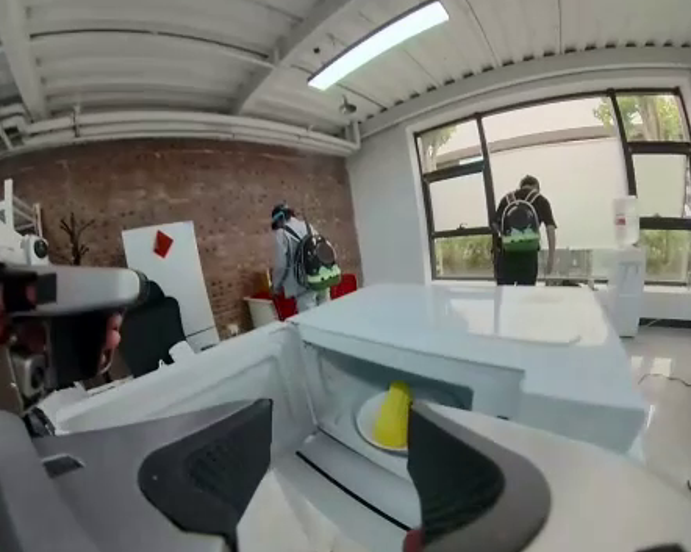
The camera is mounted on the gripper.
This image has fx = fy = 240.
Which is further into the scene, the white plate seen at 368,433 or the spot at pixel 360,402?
spot at pixel 360,402
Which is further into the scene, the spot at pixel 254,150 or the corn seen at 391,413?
spot at pixel 254,150
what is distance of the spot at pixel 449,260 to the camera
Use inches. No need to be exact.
129
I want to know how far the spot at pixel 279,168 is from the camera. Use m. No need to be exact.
2.88
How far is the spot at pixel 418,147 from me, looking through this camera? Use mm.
3205
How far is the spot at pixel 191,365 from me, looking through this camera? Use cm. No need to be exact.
28
